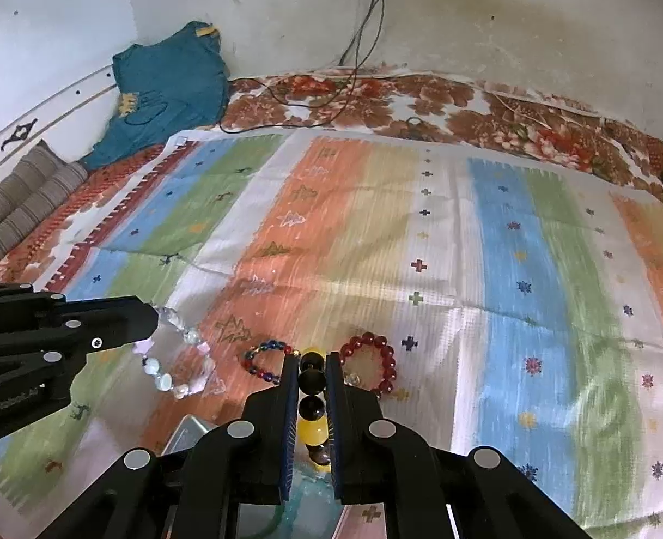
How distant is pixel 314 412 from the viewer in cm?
11.3

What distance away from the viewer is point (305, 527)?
0.210m

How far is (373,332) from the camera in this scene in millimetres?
346

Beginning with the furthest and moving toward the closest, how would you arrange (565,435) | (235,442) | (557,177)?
(557,177)
(565,435)
(235,442)

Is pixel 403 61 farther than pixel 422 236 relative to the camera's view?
Yes

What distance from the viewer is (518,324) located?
33.0 cm

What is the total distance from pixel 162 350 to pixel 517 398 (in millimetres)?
383

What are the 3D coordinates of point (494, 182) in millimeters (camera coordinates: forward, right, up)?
(541, 294, 158)

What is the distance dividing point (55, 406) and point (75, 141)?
3.600 feet

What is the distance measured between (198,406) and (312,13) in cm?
100.8

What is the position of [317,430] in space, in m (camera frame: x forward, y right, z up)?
(0.114, -0.005, -0.060)

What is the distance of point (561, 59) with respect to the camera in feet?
2.018

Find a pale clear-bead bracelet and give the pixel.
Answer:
(175,360)

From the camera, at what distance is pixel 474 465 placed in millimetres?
60

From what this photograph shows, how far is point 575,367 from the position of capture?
0.287 meters

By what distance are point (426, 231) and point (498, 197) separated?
0.176m

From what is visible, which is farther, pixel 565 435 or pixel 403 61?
pixel 403 61

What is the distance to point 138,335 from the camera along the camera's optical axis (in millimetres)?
136
